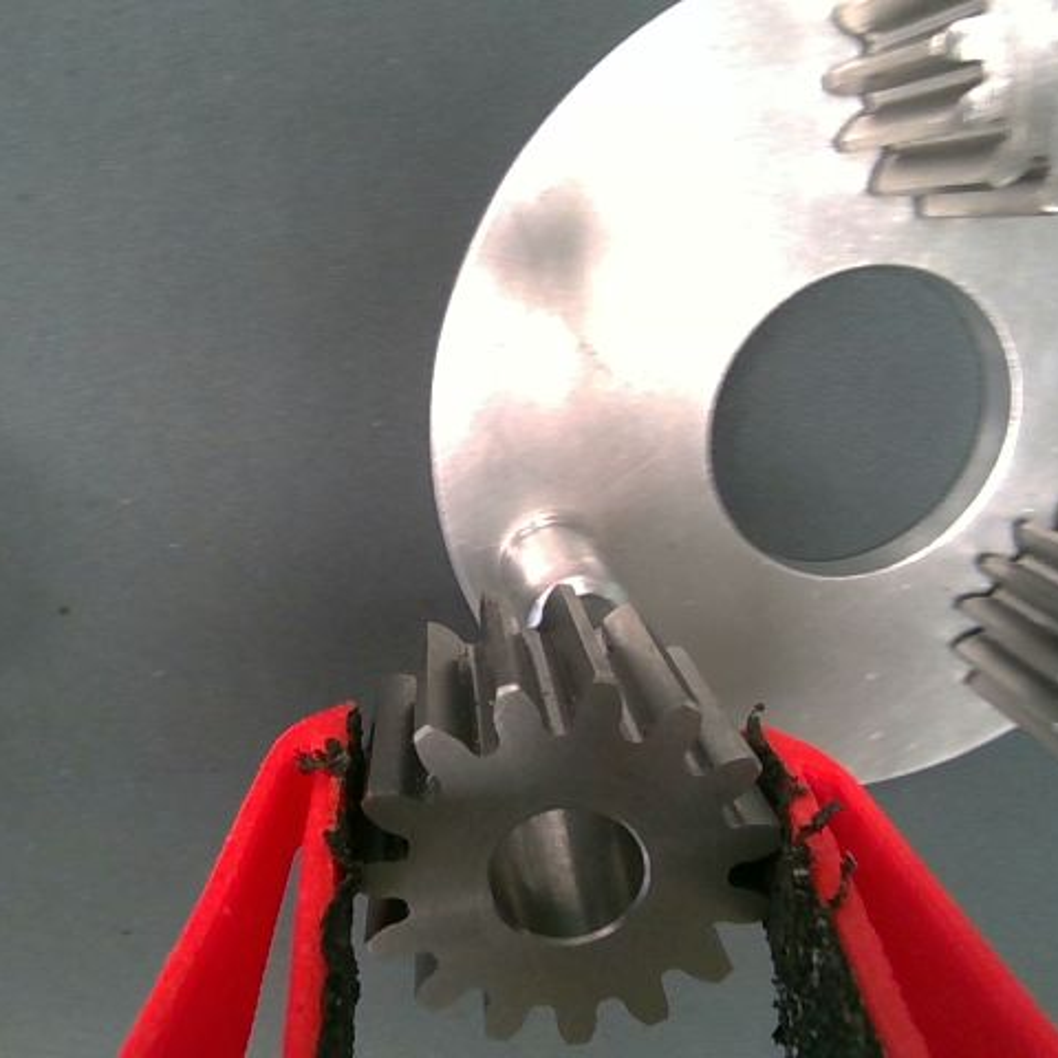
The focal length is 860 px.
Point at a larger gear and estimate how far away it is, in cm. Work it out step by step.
Position in the image: (563, 776)
Opposite edges: (373, 820), (768, 808)
Span in pixels = √((768 − 373)² + (820 − 808)²) = 395 px
Actual span ≈ 3.8 cm
Distance from the camera = focal length × actual span / span in pixels = 860 × 3.8 / 395 = 8.3 cm
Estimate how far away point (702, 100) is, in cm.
12.7
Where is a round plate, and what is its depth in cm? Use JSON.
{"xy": [684, 197], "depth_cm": 13.1}
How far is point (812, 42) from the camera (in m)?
0.12
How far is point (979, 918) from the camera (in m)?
0.19
